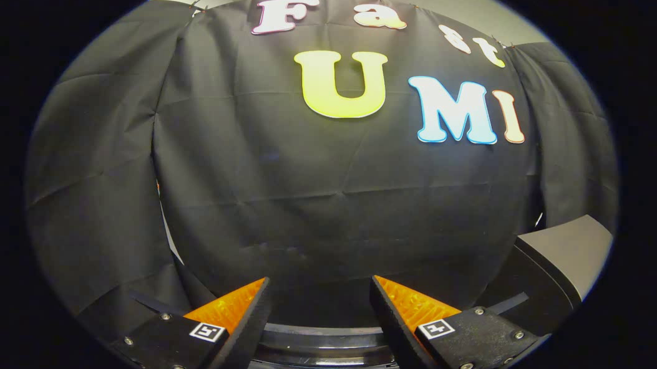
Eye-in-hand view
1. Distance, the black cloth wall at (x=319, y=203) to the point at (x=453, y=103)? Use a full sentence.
The segment joining the black cloth wall at (x=319, y=203) and the point at (x=453, y=103) has a length of 664 millimetres.
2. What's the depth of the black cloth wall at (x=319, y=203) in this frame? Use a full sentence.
In this image, the depth of the black cloth wall at (x=319, y=203) is roughly 647 millimetres.
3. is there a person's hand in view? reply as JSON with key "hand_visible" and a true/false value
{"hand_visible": false}
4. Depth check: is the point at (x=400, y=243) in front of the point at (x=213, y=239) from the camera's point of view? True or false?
False.
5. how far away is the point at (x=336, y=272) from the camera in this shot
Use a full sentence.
The photo places the point at (x=336, y=272) at a depth of 698 millimetres.
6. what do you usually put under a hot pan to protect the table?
a trivet
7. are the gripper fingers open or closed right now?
open
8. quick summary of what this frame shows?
A fisheye view of an open two-finger gripper with orange pads and square markers, facing a black cloth backdrop with colorful letters spelling "Fast UMI".
